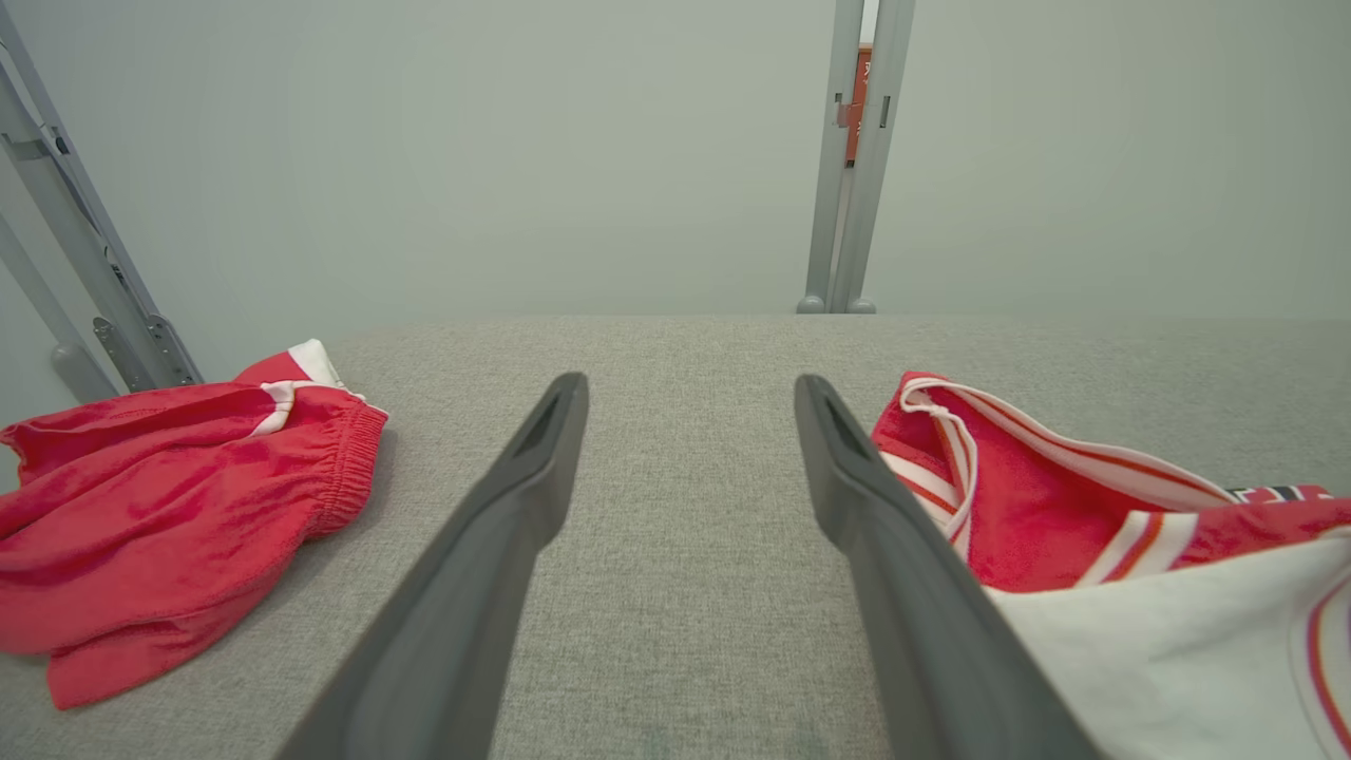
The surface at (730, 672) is 0.0 centimeters above the table.
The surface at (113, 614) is 2.0 centimeters above the table.
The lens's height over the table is 18.5 centimeters.
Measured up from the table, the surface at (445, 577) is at 13.1 centimeters.
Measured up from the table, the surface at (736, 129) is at 8.7 centimeters.
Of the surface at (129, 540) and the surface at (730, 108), the surface at (730, 108) is higher.
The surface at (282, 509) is 2.8 centimeters above the table.
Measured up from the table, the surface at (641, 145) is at 7.4 centimeters.
